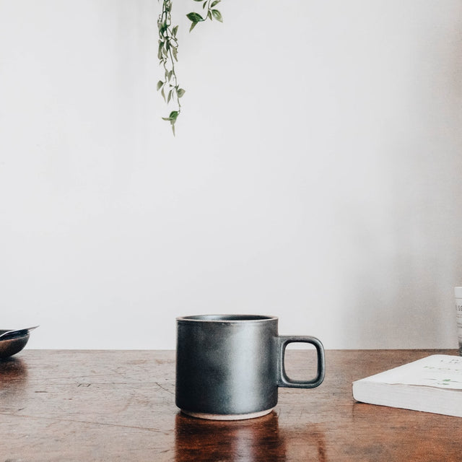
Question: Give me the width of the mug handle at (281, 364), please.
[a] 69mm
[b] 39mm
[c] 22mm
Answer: b

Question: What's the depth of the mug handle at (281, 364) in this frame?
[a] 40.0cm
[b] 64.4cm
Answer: b

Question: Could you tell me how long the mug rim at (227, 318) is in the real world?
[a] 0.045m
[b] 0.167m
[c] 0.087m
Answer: c

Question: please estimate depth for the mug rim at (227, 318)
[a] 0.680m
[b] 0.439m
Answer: a

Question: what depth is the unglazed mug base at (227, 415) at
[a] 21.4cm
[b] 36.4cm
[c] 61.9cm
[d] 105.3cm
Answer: c

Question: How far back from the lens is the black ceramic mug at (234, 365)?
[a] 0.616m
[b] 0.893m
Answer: a

